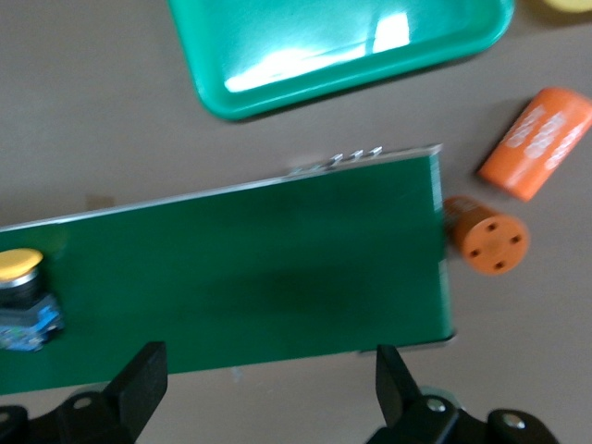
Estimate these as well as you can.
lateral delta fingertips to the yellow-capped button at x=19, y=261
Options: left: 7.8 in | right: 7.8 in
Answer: left: 7.8 in
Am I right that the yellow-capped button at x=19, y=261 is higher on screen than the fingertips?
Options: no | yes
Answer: yes
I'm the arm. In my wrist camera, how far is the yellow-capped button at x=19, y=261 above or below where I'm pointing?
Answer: Up: 0.7 in
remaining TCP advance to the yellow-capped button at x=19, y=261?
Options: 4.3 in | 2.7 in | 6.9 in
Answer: 4.3 in
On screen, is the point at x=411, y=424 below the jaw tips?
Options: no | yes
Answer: yes
